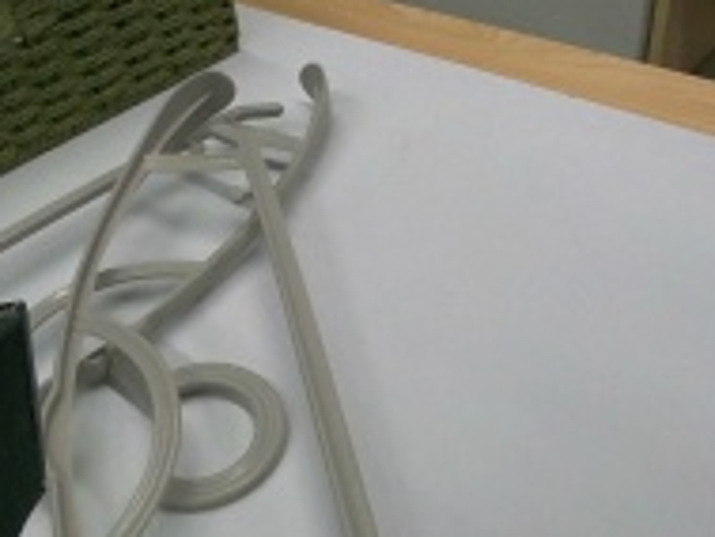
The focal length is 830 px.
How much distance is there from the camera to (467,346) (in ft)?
1.094

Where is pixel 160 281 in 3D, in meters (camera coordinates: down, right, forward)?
(0.006, -0.091, 0.378)

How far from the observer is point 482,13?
1.657m

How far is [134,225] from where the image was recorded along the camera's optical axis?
41.5 centimetres

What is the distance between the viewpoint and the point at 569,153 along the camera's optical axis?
0.434 metres

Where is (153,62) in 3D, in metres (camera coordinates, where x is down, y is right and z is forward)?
(-0.128, -0.127, 0.509)

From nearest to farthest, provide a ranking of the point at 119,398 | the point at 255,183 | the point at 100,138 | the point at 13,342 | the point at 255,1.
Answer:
the point at 13,342
the point at 119,398
the point at 255,183
the point at 100,138
the point at 255,1

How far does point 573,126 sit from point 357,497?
266 mm

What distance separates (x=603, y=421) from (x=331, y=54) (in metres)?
0.331

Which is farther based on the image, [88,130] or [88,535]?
[88,130]

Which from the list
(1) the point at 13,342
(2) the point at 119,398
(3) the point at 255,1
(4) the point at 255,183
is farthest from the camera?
(3) the point at 255,1

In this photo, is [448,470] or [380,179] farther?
[380,179]

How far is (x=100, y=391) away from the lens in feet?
1.077

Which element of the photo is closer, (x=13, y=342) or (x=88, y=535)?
(x=13, y=342)

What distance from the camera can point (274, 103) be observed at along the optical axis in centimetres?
49.9

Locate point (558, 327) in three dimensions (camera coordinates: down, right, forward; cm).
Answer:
(2.4, 8.1, 33.7)

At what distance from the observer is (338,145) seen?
0.456 m

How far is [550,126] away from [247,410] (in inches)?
9.58

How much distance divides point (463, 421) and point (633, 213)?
0.151m

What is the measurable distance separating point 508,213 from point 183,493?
20.5 cm

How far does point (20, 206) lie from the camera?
43.5 cm

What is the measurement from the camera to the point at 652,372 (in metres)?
0.315

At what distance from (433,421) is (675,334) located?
0.346ft
